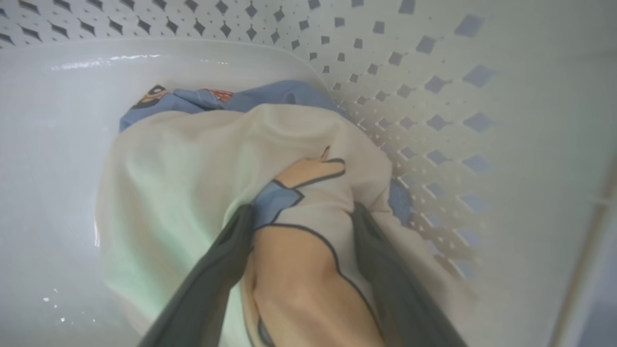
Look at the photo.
1. Estimate the distance from the camera to the spot at pixel (x=59, y=305). Tell me briefly.
Around 6.3in.
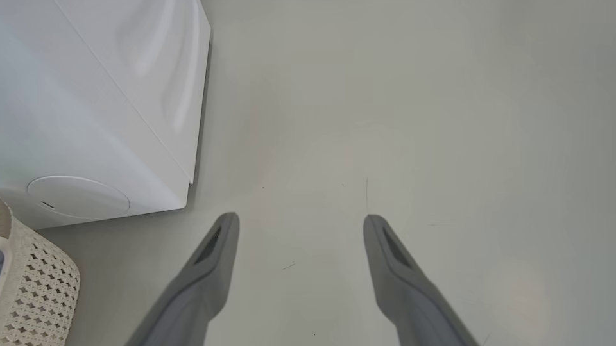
2. Estimate the distance from the camera to the round flush cover at (x=76, y=195). Tell me briefly.
Around 13.1in.
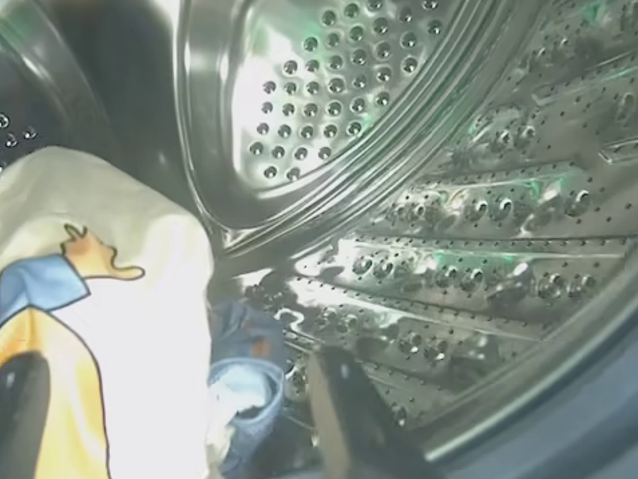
3. Estimate the distance from the camera to the spot at pixel (x=391, y=10). Tell me briefly.
Around 16.2in.
